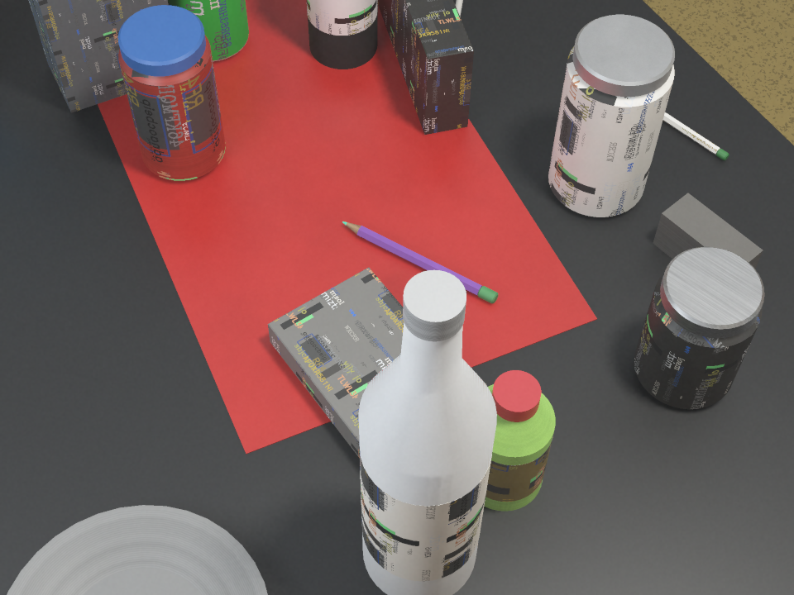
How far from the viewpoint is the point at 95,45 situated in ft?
3.349

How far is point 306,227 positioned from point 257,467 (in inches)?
8.34

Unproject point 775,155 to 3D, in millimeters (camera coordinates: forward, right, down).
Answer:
(1047, 314, -118)

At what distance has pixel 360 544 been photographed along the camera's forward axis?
2.784 ft

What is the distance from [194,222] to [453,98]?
232mm

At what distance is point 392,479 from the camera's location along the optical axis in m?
0.686

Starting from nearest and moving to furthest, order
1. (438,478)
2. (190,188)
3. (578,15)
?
(438,478) → (190,188) → (578,15)

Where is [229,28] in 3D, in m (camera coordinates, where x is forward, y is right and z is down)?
(1.073, -0.142, -0.229)

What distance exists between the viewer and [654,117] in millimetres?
919

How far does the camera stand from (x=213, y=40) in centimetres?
107.5

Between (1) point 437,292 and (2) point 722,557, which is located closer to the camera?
(1) point 437,292

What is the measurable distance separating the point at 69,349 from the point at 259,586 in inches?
9.69

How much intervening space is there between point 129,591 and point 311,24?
50.3 centimetres

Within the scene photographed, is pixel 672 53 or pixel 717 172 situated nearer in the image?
pixel 672 53

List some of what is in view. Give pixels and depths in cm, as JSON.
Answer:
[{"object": "pencil", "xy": [421, 260], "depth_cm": 97.0}]

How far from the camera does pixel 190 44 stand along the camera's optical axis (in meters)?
0.924

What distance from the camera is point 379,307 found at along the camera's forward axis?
92.5 centimetres

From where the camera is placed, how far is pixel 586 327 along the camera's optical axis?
3.113 feet
